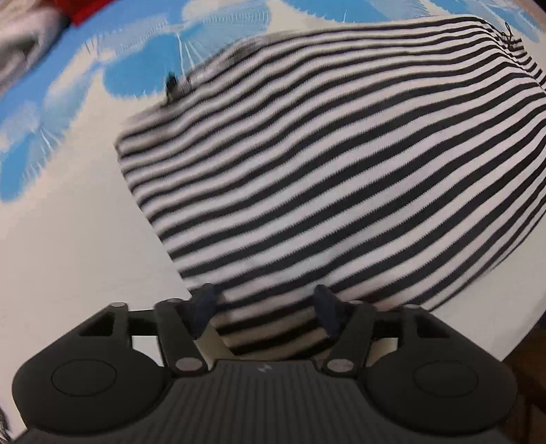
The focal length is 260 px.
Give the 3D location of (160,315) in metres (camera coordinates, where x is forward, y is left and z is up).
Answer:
(0.084, 0.041, -0.034)

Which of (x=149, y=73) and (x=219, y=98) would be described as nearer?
(x=219, y=98)

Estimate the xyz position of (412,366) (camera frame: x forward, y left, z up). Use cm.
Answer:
(5.4, -3.7, -3.8)

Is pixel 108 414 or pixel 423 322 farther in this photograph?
pixel 423 322

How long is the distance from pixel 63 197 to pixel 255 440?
1.023ft

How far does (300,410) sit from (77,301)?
24.4 centimetres

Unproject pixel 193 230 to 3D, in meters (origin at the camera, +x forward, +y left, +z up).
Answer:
(0.192, 0.061, -0.006)

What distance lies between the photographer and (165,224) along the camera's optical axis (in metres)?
0.20

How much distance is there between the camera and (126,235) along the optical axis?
201mm

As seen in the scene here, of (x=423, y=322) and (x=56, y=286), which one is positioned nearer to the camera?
(x=423, y=322)

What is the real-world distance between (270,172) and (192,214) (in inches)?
2.69

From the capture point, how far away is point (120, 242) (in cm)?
20.0

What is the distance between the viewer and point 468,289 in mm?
165

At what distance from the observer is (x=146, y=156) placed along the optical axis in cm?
21.9

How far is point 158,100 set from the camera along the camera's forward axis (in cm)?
24.6

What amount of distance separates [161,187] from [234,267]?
0.10 meters

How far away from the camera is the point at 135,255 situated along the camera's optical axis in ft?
0.64

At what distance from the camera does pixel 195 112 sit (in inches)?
8.72

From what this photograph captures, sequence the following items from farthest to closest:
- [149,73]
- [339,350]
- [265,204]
[149,73] → [265,204] → [339,350]

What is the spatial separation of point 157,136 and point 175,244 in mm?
111

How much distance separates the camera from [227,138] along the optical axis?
20.8 cm

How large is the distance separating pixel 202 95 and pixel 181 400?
9.72 inches

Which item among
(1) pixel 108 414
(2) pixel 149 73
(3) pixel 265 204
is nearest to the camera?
(1) pixel 108 414
